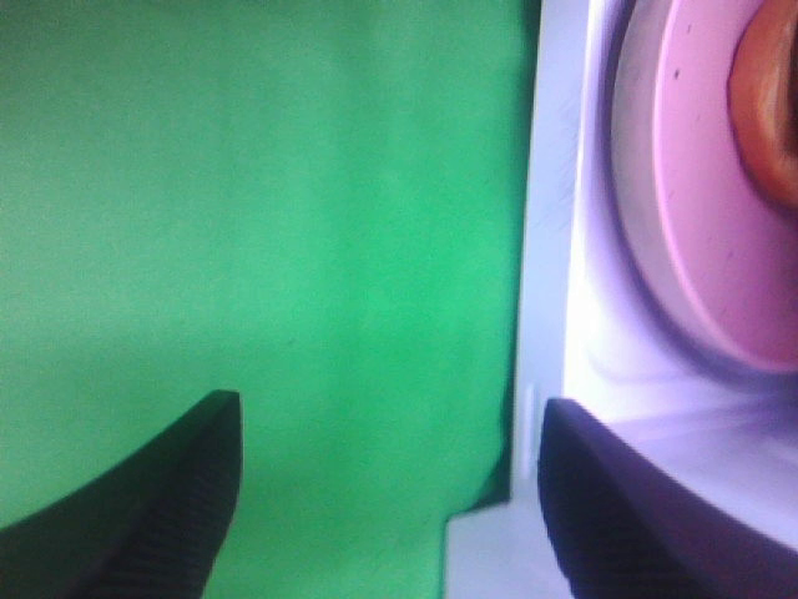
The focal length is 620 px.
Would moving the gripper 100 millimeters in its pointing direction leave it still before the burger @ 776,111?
Yes

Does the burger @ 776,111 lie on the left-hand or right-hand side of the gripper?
Right

